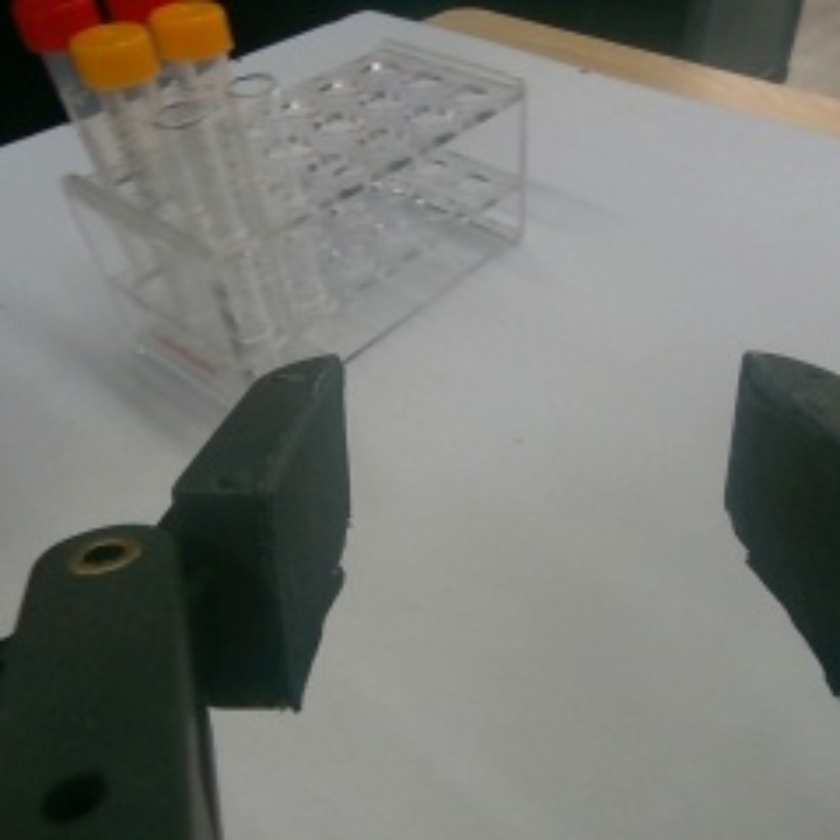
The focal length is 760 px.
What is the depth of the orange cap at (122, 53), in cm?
19.7
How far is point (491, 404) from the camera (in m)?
0.27
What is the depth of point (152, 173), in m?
0.25
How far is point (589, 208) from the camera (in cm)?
36.6
